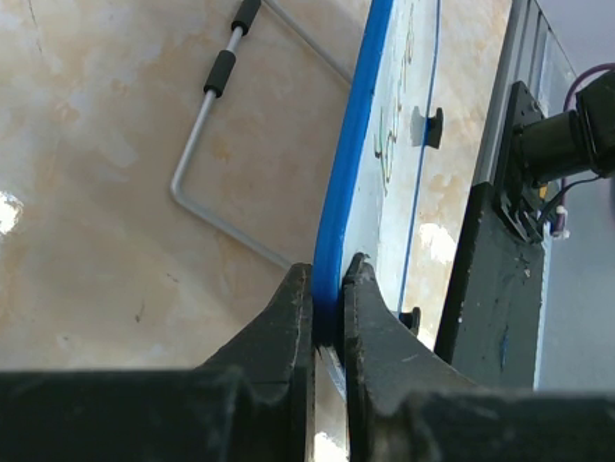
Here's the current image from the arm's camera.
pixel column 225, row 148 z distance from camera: 28.1 cm.
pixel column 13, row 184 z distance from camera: 20.3 cm.
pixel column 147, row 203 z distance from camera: 24.2 cm.
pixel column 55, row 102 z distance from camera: 22.1 cm.
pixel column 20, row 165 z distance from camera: 20.7 cm.
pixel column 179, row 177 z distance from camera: 25.5 cm.
